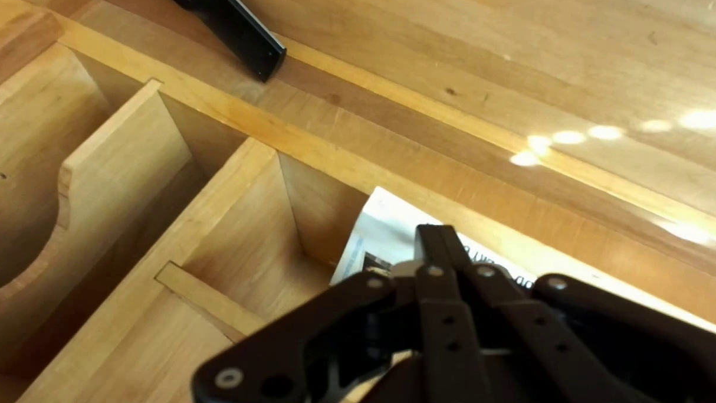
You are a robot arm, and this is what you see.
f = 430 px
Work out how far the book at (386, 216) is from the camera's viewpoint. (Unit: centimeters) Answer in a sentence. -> From the viewpoint of this photo, the book at (386, 216) is 19.0 centimeters away.
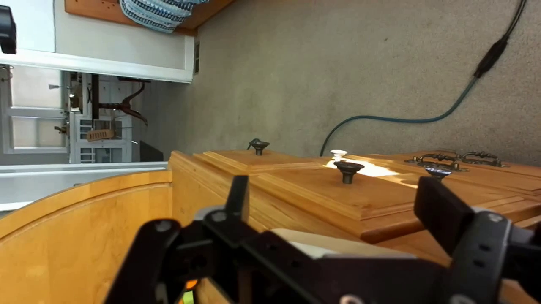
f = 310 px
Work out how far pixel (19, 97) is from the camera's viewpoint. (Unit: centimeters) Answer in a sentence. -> From the viewpoint of this photo, pixel (19, 97) is 494.0 centimeters away.
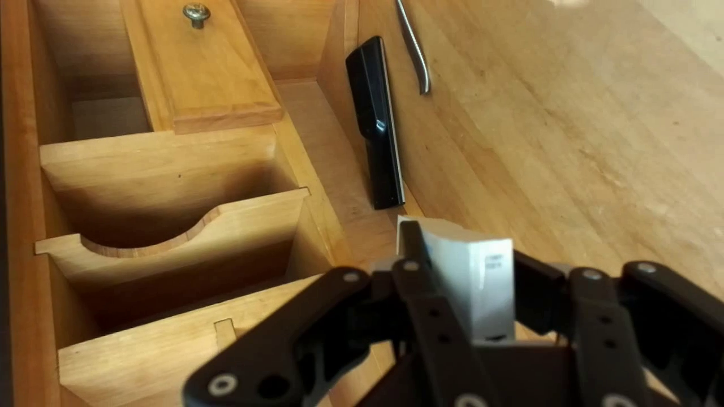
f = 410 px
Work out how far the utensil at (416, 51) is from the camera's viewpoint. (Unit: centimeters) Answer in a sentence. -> From the viewpoint of this photo, the utensil at (416, 51) is 41.4 centimeters away.
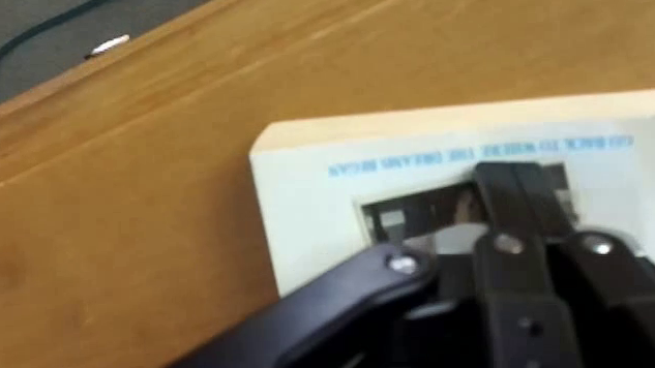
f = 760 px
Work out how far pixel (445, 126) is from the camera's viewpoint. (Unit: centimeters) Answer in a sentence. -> From the viewpoint of this photo, pixel (445, 126) is 17.1 centimeters away.
